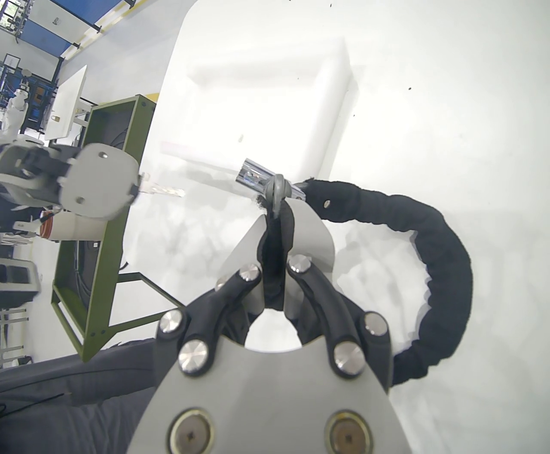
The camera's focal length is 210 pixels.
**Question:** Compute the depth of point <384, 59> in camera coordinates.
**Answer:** 8.8 inches, roughly.

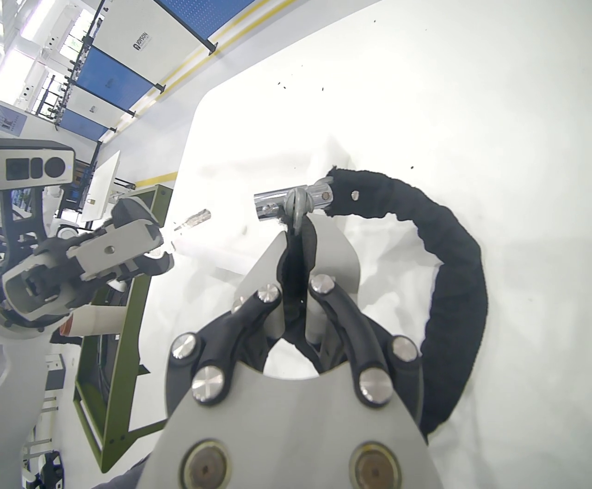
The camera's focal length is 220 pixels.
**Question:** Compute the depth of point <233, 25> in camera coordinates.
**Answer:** 101.4 inches, roughly.

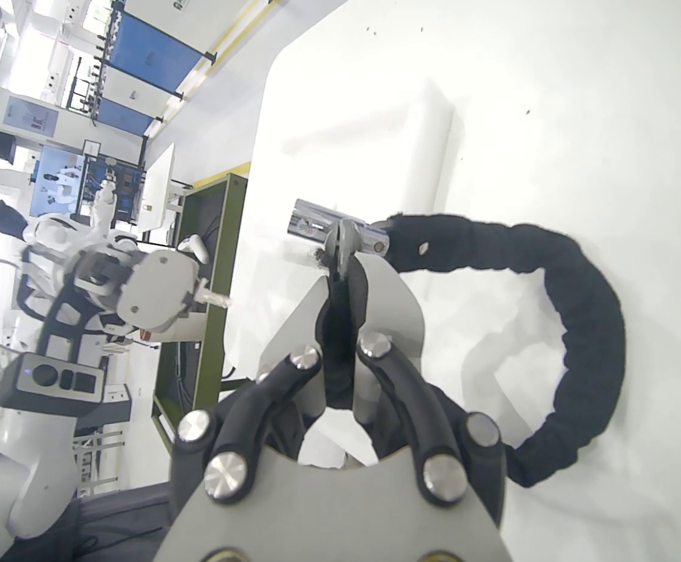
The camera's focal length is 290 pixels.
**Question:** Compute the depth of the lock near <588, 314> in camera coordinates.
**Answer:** 6.9 inches, roughly.

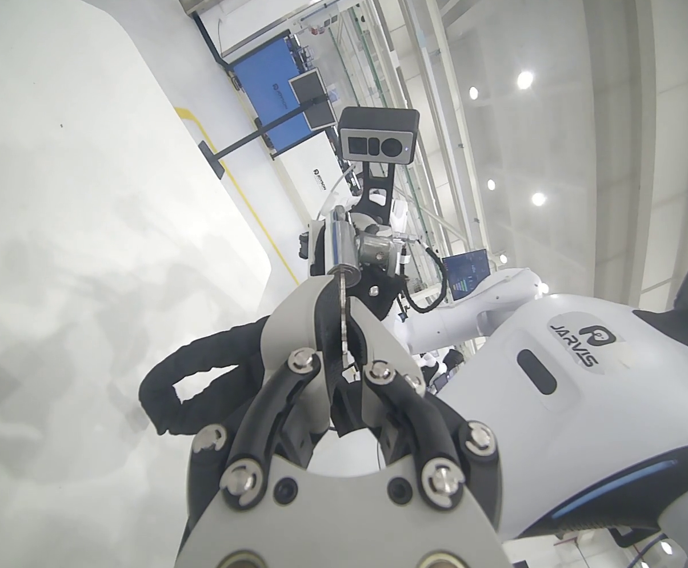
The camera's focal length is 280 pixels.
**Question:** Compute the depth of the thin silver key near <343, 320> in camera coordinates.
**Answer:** 4.9 inches, roughly.

